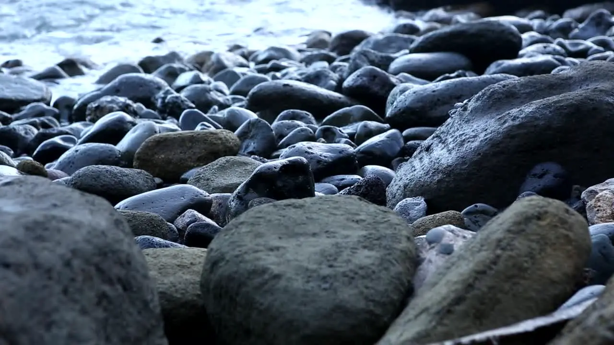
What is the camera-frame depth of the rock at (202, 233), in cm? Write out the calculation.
Edges: (185, 231), (219, 231)
Physical size parallel to the image plane ≈ 14.4 cm
Size in pixels = 219 - 185 = 34 px
Focal length ≈ 800 px
Distance from the camera = focal length × physical size / size in pixels = 800 × 14.4 / 34 = 338.8 cm
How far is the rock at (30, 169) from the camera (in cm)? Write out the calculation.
Edges: (16, 165), (47, 171)
Physical size parallel to the image plane ≈ 18.3 cm
Size in pixels = √((47 - 16)² + (171 - 165)²) = 32 px
Distance from the camera = focal length × physical size / size in pixels = 800 × 18.3 / 32 = 457.5 cm
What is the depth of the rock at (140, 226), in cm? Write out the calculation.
Edges: (117, 210), (168, 239)
Physical size parallel to the image plane ≈ 24.5 cm
Size in pixels = √((168 - 117)² + (239 - 210)²) = 59 px
Distance from the camera = focal length × physical size / size in pixels = 800 × 24.5 / 59 = 332.2 cm
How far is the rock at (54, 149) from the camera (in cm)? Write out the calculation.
Edges: (36, 161), (70, 134)
Physical size parallel to the image plane ≈ 30.8 cm
Size in pixels = √((70 - 36)² + (161 - 134)²) = 43 px
Distance from the camera = focal length × physical size / size in pixels = 800 × 30.8 / 43 = 573.0 cm
